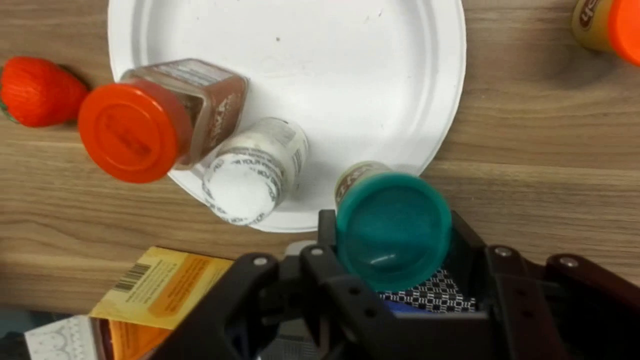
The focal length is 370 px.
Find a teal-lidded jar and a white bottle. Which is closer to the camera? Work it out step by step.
Teal-lidded jar: at (394, 213), depth ≈ 15.7 cm
White bottle: at (250, 178), depth ≈ 18.2 cm
Comparison: 15.7 < 18.2
Closer: teal-lidded jar
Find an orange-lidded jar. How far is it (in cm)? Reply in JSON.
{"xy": [156, 118], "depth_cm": 15.1}
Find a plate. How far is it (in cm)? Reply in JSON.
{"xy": [352, 64], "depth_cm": 23.6}
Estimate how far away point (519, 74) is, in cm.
22.8
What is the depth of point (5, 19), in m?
0.253
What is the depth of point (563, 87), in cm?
22.8
